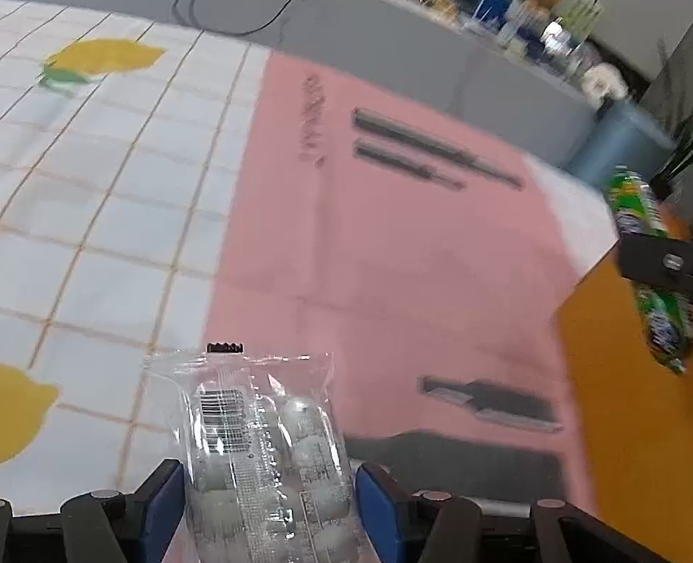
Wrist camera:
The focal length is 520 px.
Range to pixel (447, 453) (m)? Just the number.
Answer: 0.241
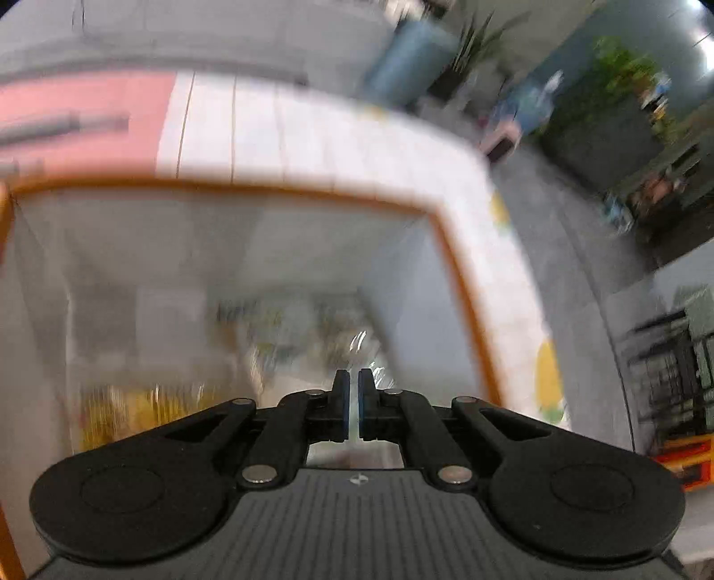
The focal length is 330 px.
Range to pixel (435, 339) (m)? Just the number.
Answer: 0.181
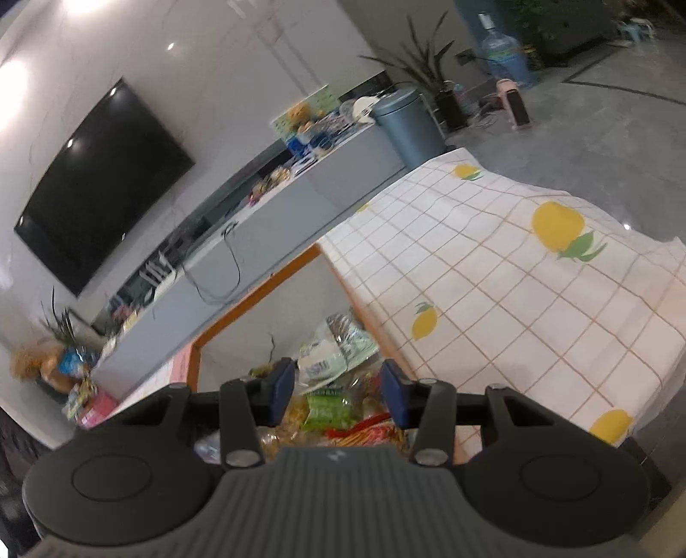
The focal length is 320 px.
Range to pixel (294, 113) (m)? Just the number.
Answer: 1.520
